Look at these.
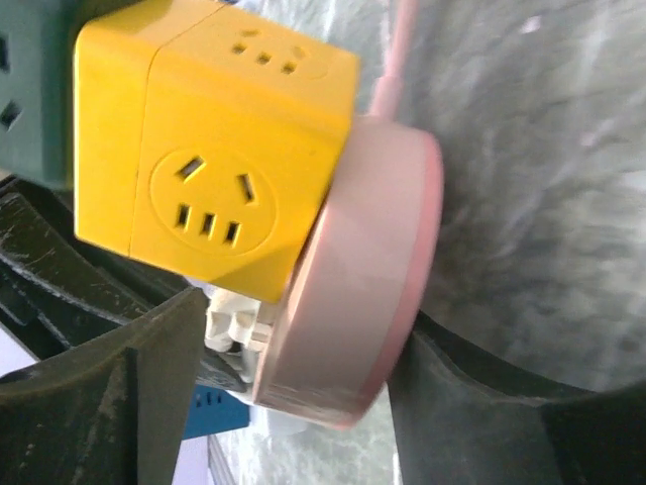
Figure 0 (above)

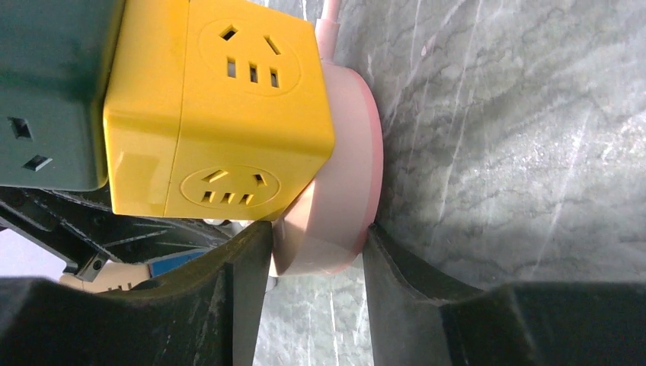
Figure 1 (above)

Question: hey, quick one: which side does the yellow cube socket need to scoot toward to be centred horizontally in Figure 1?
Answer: right

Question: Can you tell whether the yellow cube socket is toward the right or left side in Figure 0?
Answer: left

